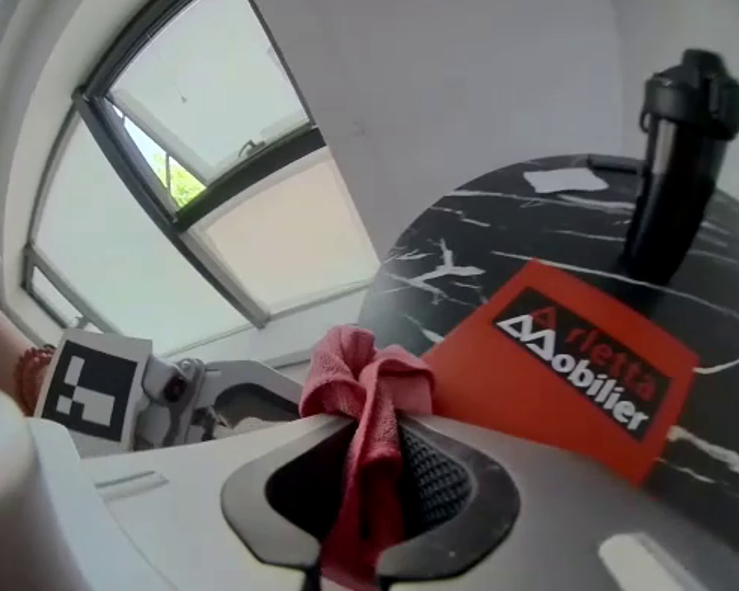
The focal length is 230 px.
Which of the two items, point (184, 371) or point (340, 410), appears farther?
point (184, 371)

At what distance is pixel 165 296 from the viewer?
1289mm

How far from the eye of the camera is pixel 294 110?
2.945 feet

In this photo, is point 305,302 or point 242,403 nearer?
point 242,403

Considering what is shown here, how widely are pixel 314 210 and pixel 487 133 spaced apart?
0.777 metres

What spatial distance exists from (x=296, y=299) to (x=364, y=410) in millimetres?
1407

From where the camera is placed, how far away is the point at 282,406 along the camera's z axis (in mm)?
164

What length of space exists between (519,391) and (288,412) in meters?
0.171

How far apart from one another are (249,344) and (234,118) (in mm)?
1322

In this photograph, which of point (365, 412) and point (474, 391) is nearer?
point (365, 412)

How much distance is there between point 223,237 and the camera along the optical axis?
108.5cm

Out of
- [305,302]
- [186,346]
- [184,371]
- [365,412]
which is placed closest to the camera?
[365,412]

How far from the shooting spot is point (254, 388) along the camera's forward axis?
0.160 meters

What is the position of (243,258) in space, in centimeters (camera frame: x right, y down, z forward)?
(-71.0, -21.0, 118.9)

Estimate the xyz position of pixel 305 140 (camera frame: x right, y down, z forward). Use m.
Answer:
(-0.252, -0.605, 0.780)

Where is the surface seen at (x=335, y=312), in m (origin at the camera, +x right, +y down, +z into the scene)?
(-0.194, 0.099, 1.287)

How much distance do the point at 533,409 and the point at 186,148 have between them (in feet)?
5.343

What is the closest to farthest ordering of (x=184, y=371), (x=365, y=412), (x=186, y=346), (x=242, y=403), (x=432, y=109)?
(x=365, y=412) < (x=184, y=371) < (x=242, y=403) < (x=432, y=109) < (x=186, y=346)

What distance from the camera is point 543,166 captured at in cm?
36.0

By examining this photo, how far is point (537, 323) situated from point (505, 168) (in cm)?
42.0

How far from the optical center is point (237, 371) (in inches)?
6.29

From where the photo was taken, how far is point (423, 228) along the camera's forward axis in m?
0.359

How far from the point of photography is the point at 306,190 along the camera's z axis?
95.5 centimetres
